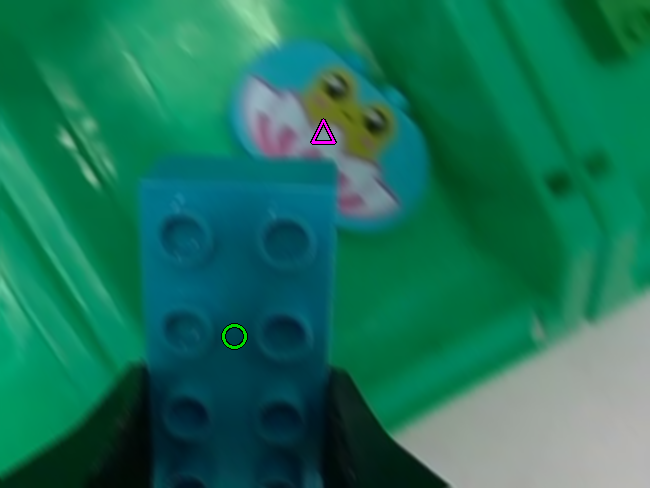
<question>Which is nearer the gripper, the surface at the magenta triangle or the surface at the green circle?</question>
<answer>The surface at the green circle</answer>
